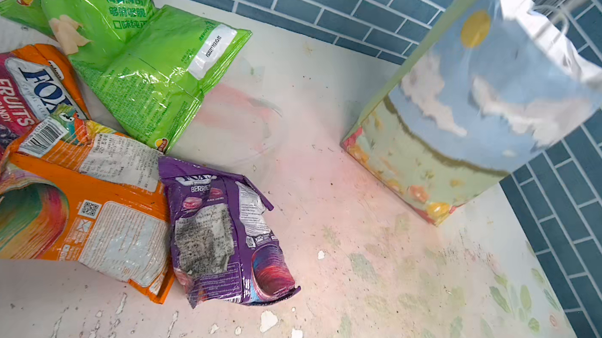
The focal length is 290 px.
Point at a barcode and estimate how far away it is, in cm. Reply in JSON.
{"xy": [49, 130], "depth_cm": 23.5}
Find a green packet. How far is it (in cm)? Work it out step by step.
Location: (152, 88)
Edge pixels: (121, 124), (198, 16)
Span in the image = sqrt((198 - 121)^2 + (124 - 16)^2) = 133 px
True span ≈ 13.1 cm
Depth = focal length * true span / span in the image = 290 * 13.1 / 133 = 28.6 cm
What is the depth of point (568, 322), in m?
0.60
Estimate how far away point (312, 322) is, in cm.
32.4
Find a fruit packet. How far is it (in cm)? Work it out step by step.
Location: (78, 205)
Edge pixels: (61, 260), (94, 121)
Span in the image = sqrt((94 - 61)^2 + (260 - 121)^2) = 143 px
True span ≈ 12.1 cm
Depth = focal length * true span / span in the image = 290 * 12.1 / 143 = 24.5 cm
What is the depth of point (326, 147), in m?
0.45
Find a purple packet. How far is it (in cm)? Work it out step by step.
Location: (225, 251)
Edge pixels: (221, 171), (240, 303)
Span in the image = sqrt((240 - 221)^2 + (303 - 171)^2) = 133 px
True span ≈ 12.2 cm
Depth = focal length * true span / span in the image = 290 * 12.2 / 133 = 26.6 cm
